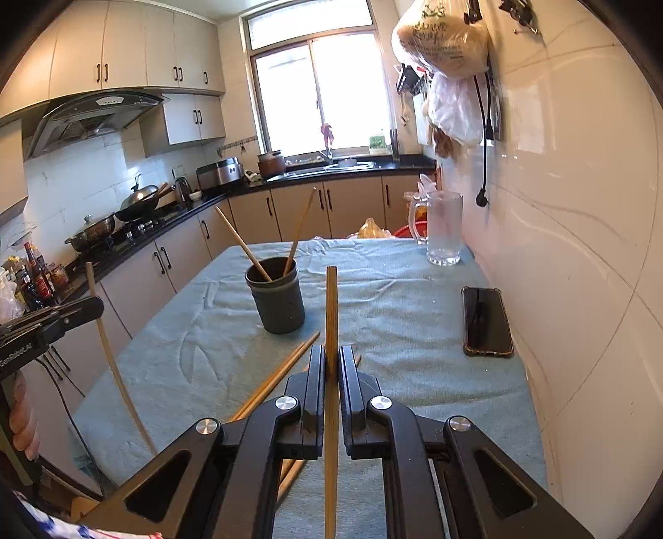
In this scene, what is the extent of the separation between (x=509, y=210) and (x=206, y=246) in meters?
1.587

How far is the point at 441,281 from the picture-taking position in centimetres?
46.7

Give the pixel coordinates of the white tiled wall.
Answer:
(580,248)

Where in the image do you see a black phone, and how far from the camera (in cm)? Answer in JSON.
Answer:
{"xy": [487, 321], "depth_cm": 33.9}

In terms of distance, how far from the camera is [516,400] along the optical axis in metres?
0.225

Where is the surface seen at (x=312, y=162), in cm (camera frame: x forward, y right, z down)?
(194.7, -12.4, -103.8)

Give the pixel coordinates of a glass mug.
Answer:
(444,228)

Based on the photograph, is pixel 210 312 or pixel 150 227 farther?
pixel 150 227

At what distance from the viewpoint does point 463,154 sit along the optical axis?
30.14 inches

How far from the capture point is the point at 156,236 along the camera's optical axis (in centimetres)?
108.3

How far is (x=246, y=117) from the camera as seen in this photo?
5.897 ft

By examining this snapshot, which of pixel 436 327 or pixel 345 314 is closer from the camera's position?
pixel 436 327

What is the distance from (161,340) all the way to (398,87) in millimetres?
2009

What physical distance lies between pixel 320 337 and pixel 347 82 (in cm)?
212.9

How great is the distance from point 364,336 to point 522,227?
0.434 metres

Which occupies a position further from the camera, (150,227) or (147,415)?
(150,227)

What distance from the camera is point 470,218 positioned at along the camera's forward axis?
81.3 centimetres

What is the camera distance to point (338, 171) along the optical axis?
1.504 metres

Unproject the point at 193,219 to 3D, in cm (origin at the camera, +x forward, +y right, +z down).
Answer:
(135.8, -81.3, -40.8)

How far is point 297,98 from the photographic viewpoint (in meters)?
1.745
